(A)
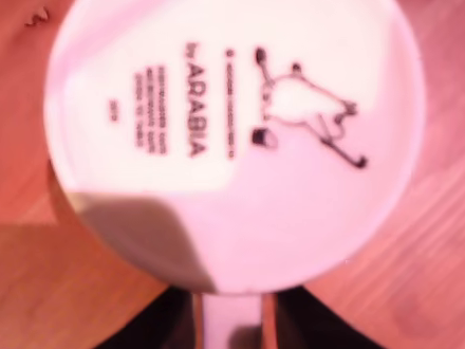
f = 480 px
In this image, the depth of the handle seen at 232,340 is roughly 10.4 centimeters.
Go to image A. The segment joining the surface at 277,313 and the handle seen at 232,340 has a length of 2.0 centimeters.
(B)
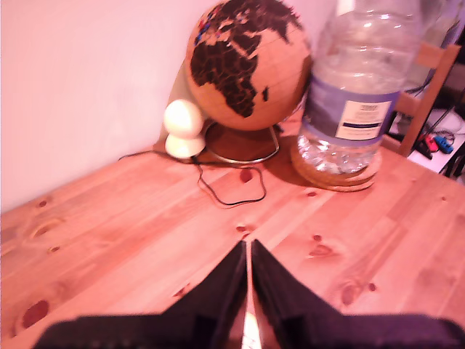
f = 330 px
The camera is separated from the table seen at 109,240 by 53.3 centimeters.
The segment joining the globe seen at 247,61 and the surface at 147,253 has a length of 34.9 centimeters.
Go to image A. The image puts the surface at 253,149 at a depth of 8.8 centimeters.
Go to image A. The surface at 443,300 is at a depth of 17.1 centimeters.
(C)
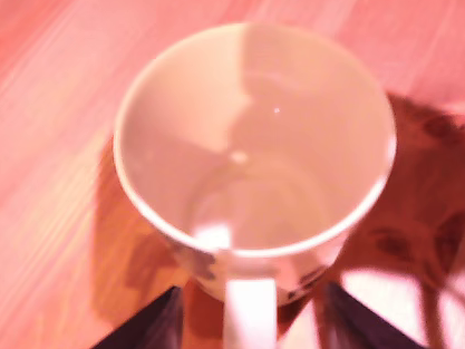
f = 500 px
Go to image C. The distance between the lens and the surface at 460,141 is 23.7 centimeters.
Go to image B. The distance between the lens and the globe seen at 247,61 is 54.0 centimeters.
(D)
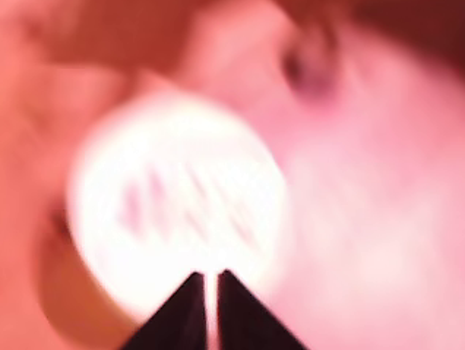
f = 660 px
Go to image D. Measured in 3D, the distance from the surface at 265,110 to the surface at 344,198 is 5.4 centimeters.
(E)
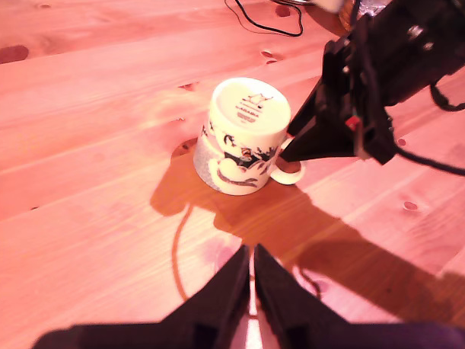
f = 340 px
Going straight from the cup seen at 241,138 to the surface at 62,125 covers 18.3 centimeters.
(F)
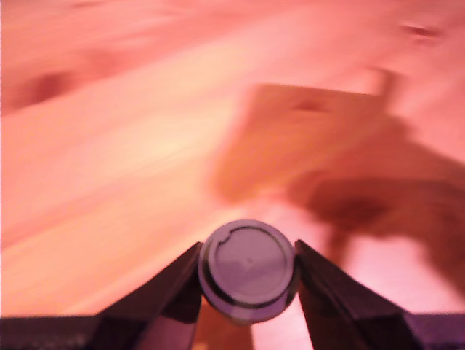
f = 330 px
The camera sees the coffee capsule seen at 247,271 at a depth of 10.8 centimeters.
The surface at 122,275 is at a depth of 17.2 centimeters.
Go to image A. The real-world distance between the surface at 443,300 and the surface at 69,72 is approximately 14.8 centimeters.
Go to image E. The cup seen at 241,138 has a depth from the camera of 28.5 centimeters.
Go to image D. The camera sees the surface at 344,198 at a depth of 30.6 centimeters.
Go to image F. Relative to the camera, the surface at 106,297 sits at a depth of 16.6 centimeters.
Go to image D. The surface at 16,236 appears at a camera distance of 28.6 centimeters.
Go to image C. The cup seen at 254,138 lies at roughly 20.9 centimeters from the camera.
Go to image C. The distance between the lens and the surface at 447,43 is 26.4 centimeters.
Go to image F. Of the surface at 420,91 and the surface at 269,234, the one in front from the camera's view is the surface at 269,234.
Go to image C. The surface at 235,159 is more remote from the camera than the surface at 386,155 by 7.5 centimeters.
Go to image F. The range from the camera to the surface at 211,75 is 25.5 centimeters.
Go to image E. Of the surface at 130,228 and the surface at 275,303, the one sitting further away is the surface at 130,228.
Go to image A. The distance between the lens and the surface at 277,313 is 12.0 centimeters.
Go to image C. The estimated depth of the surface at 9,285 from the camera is 21.5 centimeters.
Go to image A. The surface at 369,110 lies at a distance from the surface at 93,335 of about 12.7 centimeters.
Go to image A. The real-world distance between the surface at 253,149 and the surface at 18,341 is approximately 12.7 centimeters.
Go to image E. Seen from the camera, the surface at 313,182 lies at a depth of 37.1 centimeters.
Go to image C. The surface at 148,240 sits 22.2 centimeters from the camera.
